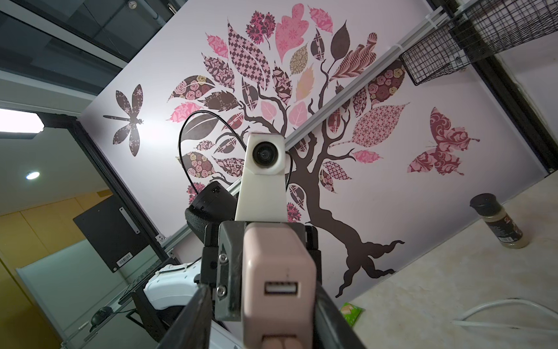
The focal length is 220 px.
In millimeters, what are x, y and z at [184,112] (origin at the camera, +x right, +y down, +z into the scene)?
(-291, -177, 638)

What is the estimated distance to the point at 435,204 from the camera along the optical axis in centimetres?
67.1

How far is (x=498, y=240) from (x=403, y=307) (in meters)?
0.244

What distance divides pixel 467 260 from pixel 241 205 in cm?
57.9

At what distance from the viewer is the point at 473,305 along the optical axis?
17.60 inches

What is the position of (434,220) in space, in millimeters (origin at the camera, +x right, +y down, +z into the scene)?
(442, 122, 676)

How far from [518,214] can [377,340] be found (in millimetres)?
413

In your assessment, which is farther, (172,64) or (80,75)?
(80,75)

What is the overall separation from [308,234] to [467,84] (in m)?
0.704

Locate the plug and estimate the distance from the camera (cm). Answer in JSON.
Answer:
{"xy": [277, 274], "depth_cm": 7.9}

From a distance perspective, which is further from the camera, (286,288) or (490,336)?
(490,336)

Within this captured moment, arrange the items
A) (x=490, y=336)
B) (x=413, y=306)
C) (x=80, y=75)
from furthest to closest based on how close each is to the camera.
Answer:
1. (x=80, y=75)
2. (x=413, y=306)
3. (x=490, y=336)

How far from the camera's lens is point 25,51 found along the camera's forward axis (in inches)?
57.99

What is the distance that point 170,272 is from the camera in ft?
1.302

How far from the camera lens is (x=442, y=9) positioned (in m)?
0.572

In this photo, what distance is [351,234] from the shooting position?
0.693 m

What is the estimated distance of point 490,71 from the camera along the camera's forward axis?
598 mm

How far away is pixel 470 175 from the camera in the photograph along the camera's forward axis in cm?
65.7
